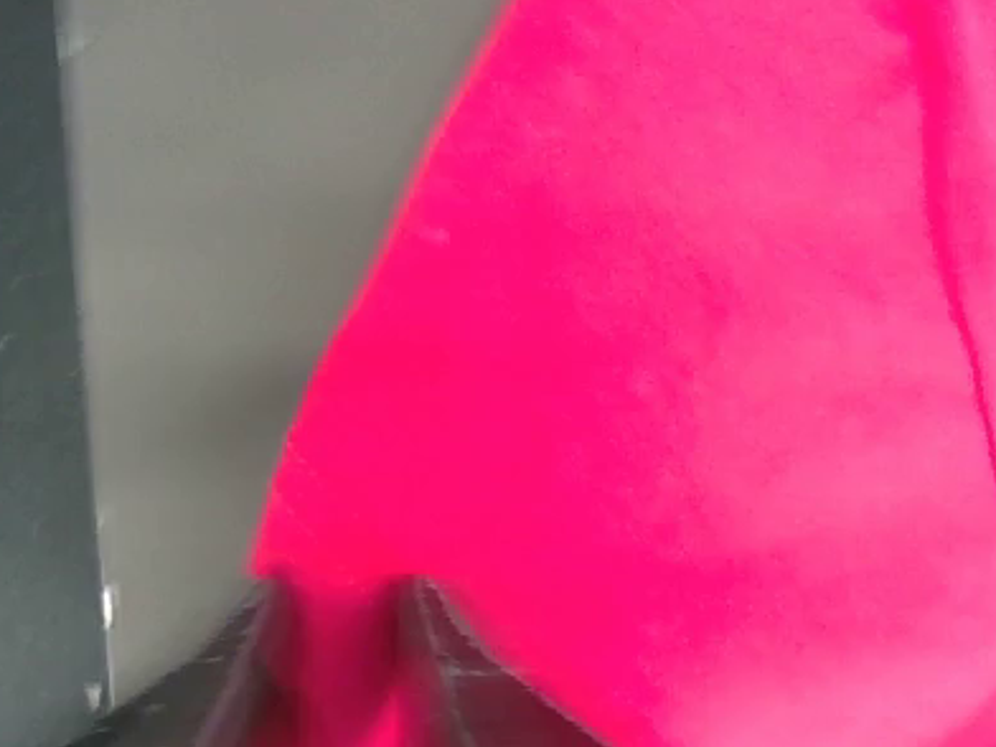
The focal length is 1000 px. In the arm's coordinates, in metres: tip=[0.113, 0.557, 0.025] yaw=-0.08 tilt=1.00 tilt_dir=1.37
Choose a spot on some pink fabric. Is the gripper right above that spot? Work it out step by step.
Pink fabric: pixel (755, 359)
Where the gripper would land: (341, 605)
Gap right in the image: about 0.073 m
Gap up in the image: about 0.042 m
Image right, in the arm's axes = (cos(yaw), sin(yaw)) = (cos(-0.08), sin(-0.08)) = (0.997, -0.080)
Image up, in the arm's axes = (-sin(yaw), cos(yaw)) = (0.080, 0.997)
Move = gap right * image right + gap up * image up = 0.073 * (0.997, -0.080) + 0.042 * (0.080, 0.997) = (0.076, 0.036) m
Goal = tip + move = (0.113, 0.557) + (0.076, 0.036) = (0.189, 0.593) m
Length of the move = sqrt(0.076^2 + 0.036^2) = 0.084 m
Lined up (within 0.02 m)? 0.084 >= 0.02, so no
